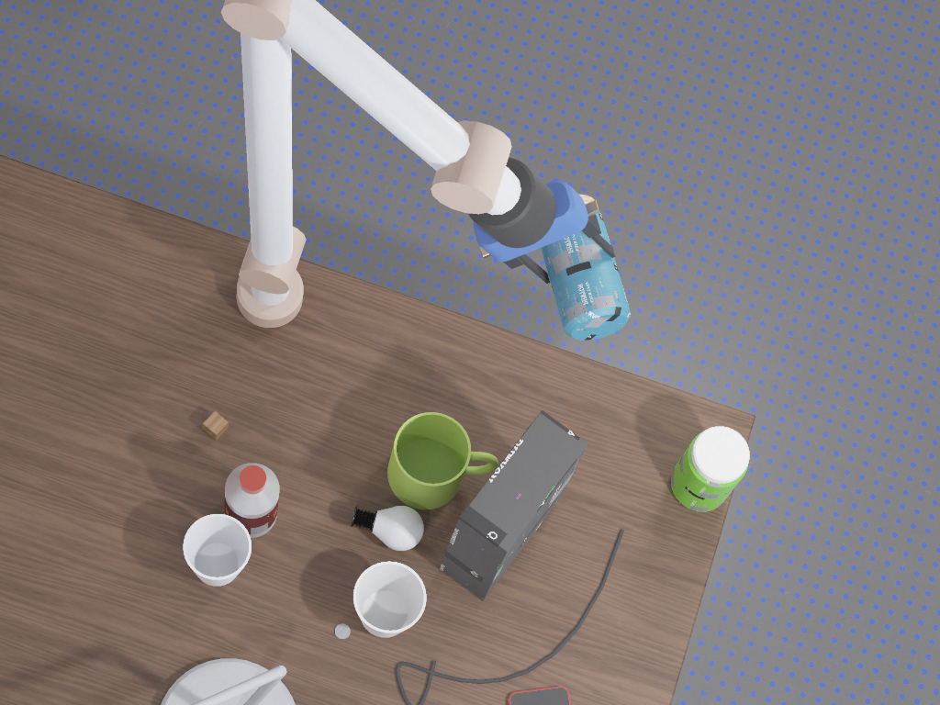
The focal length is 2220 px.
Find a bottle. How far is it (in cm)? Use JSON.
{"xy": [252, 497], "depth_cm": 248.5}
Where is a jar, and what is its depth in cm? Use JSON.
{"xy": [710, 468], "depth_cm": 254.6}
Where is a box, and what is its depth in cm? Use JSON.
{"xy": [512, 505], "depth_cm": 240.4}
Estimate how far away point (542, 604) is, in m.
2.602
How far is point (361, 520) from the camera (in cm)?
257.6
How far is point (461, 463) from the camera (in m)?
2.625
